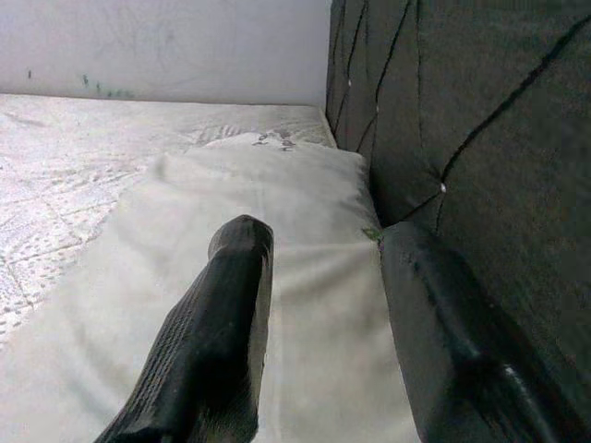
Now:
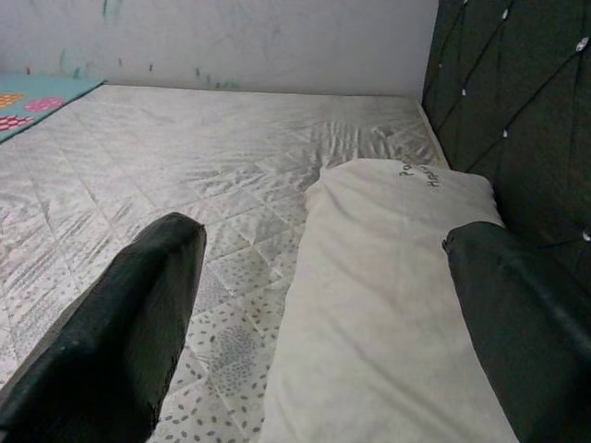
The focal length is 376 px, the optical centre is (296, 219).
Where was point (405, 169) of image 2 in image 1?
[261, 139]
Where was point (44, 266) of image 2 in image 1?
out of view
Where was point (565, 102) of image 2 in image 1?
[413, 45]
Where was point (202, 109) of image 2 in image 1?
[83, 115]
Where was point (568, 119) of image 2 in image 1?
[416, 61]
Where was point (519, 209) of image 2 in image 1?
[389, 179]
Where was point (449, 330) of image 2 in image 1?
hidden
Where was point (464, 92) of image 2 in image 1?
[349, 83]
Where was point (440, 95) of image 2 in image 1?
[336, 95]
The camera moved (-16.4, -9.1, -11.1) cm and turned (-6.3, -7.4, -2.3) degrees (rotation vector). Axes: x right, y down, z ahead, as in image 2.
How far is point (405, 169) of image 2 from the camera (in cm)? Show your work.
In image 1: (261, 139)
Lens distortion: small
With the camera's turn undone = (261, 139) rotated by (6.3, 7.4, 2.3) degrees = (314, 94)
Parallax in x = 314 - 405 = -91 px
Pixels from centre = 314 - 296 = 18 px
Depth = (focal length · move right - pixels from centre · move ahead) / parallax = (376 · (-16.4) - 18 · (-11.1)) / (-91) = (-6166.4 - (-199.8)) / (-91) = -5966.6 / (-91) = 65.6 cm
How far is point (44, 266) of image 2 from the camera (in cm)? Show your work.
In image 1: out of view, so can't triangulate
Estimated depth ≈ 66.0 cm
